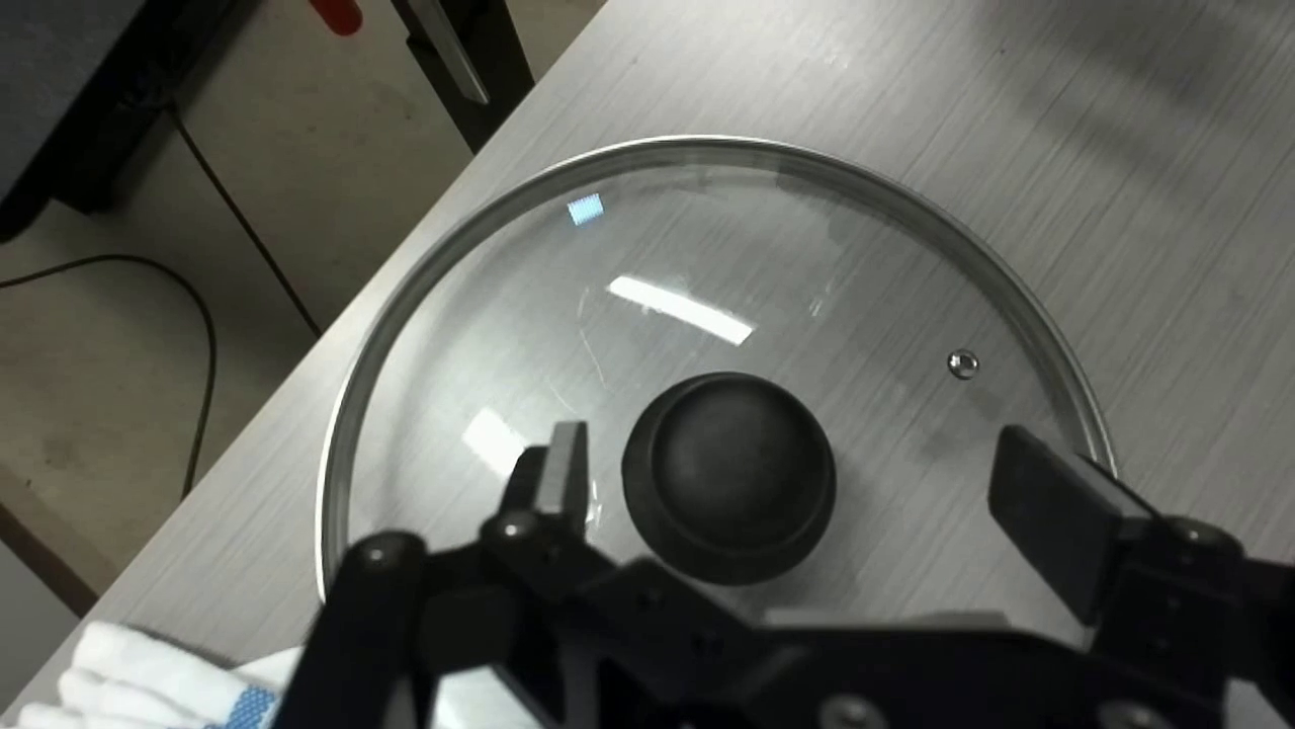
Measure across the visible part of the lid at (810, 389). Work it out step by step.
Physical size ≈ 24.2 cm
Edges: (385, 310), (1108, 445)
Apparent size = √((1108 - 385)² + (445 - 310)²) = 735 px
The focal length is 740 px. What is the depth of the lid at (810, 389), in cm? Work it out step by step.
Depth = focal length · physical size / apparent size = 740 · 24.2 / 735 = 24.4 cm
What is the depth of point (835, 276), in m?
0.262
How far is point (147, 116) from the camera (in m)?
1.139
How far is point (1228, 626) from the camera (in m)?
0.089
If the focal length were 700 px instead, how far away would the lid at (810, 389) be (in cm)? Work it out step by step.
Depth = focal length · physical size / apparent size = 700 · 24.2 / 735 = 23.0 cm
